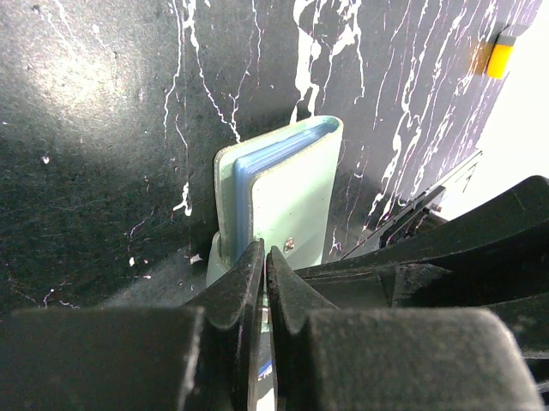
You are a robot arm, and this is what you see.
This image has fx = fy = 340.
(1) Between the folded green wallet at column 299, row 197 and the surface at column 100, row 56, which is at greater depth?
Solution: The folded green wallet at column 299, row 197.
(2) nearer the camera? the surface at column 469, row 235 or the surface at column 116, row 156
Solution: The surface at column 116, row 156.
(3) Give the depth of the surface at column 111, row 170 relative to the camera. Answer in centimetres. Round it. Spell it out.
Solution: Eleven centimetres.
(4) At what distance from the camera does the surface at column 444, row 120 appear? Answer in centimetres. Round it. Spell it out.
Solution: Thirty-seven centimetres.
(5) How distant is the surface at column 111, row 170 from the folded green wallet at column 299, row 197? Answer in centimetres. Round it. Spell it out.
Solution: Nine centimetres.
(6) Please report the distance between the lens and the surface at column 547, row 271. Answer in centimetres. Round it. Spell it out.
Solution: Thirteen centimetres.
(7) the depth at the surface at column 302, row 196? Answer in centimetres. Round it. Spell it out.
Solution: Sixteen centimetres.
